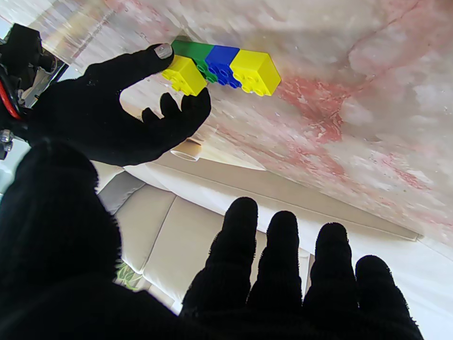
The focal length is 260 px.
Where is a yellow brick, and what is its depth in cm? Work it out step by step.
Location: (255, 72)
Opposite edges: (231, 69), (279, 76)
Apparent size = √((279 − 231)² + (76 − 69)²) = 49 px
Physical size ≈ 4.3 cm
Distance = focal length × physical size ÷ apparent size = 260 × 4.3 ÷ 49 = 22.8 cm
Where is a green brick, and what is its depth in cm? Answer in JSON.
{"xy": [194, 50], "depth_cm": 25.1}
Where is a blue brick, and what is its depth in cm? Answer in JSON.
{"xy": [221, 55], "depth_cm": 23.1}
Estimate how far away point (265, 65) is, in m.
0.215
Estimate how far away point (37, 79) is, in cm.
24.0
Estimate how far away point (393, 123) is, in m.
0.214
